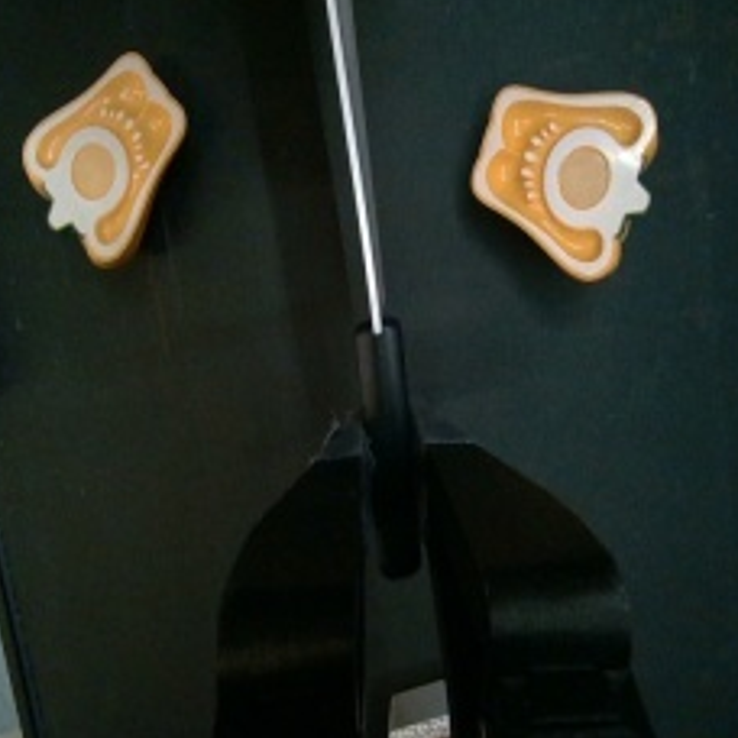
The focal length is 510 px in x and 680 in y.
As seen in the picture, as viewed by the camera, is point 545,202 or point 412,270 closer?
point 545,202

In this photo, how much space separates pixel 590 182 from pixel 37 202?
0.22 m

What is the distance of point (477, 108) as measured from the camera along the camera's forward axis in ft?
0.66

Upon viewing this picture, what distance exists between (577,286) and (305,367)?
113 millimetres

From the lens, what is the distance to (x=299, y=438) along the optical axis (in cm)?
21.7

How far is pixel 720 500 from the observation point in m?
0.20

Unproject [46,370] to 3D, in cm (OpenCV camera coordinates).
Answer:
(-14.3, 0.1, 22.4)

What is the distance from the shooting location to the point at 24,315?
223 millimetres

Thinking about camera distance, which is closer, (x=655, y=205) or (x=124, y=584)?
(x=655, y=205)

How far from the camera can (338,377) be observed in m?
0.21

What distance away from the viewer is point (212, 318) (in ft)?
0.71

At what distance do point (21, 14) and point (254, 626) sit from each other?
0.777ft

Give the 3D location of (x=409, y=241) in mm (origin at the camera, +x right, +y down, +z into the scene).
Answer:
(16, -39, 206)

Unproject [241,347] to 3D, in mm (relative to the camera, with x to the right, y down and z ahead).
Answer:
(-54, -7, 216)

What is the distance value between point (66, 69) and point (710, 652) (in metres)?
0.33

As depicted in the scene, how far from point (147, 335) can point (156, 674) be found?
118mm

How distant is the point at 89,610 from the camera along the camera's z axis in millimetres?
232

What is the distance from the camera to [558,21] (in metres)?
0.20

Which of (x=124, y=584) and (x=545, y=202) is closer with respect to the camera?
(x=545, y=202)

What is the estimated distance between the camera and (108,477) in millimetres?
226

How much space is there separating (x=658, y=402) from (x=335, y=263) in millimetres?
137
